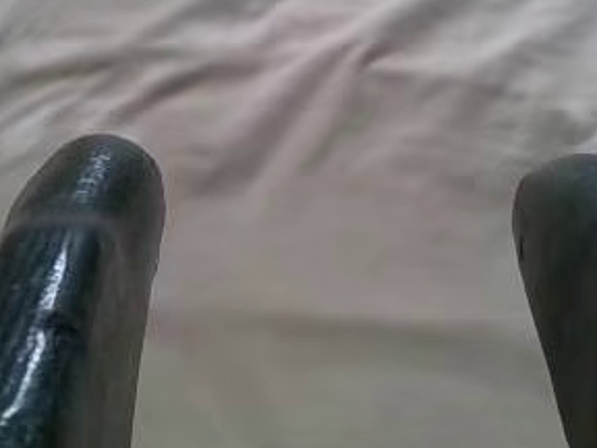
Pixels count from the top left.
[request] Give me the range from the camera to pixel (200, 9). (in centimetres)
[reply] approximately 45.3 centimetres
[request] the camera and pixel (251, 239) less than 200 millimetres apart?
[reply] no
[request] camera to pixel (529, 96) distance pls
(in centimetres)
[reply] approximately 44.0 centimetres
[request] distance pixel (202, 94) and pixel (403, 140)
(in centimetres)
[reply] approximately 10.3 centimetres
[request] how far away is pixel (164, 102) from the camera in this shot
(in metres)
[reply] approximately 0.409 metres
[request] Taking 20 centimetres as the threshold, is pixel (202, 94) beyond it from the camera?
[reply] yes
